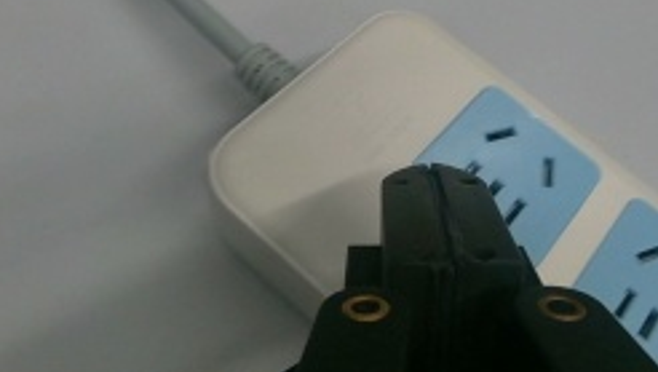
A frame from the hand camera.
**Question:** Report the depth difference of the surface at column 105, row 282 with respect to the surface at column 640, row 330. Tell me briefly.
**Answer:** by 24 mm

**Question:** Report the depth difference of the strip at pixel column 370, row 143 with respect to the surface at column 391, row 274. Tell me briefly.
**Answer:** by 47 mm

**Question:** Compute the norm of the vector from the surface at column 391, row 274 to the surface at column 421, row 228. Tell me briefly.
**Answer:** Best guess: 10 mm.

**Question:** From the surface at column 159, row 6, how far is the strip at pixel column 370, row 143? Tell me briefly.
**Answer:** Somewhere around 84 mm.

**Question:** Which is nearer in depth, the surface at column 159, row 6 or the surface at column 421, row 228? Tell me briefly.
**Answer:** Should be the surface at column 421, row 228.

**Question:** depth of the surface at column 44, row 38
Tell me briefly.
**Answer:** Depth: 162 mm.

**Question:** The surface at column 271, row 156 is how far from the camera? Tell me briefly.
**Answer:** Depth: 122 mm.

